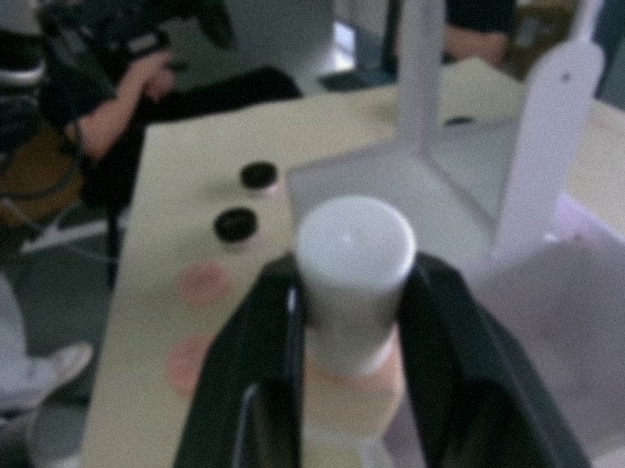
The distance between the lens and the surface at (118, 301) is 417 millimeters.
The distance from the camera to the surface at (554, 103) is 186 millimeters.
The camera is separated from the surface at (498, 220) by 232 millimeters.
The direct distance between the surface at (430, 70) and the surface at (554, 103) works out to 148 millimeters.
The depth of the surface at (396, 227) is 85 millimeters.
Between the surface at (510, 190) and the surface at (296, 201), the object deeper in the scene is the surface at (296, 201).
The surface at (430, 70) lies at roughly 314 millimeters from the camera.
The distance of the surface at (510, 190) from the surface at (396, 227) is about 163 millimeters.
